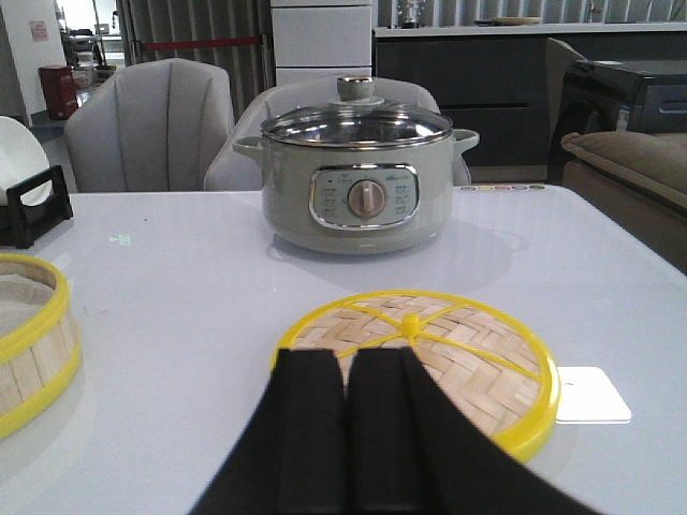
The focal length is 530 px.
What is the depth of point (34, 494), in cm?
32.5
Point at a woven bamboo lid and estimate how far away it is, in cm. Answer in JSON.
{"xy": [487, 362], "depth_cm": 38.7}
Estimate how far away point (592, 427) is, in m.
0.368
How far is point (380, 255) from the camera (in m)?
0.638
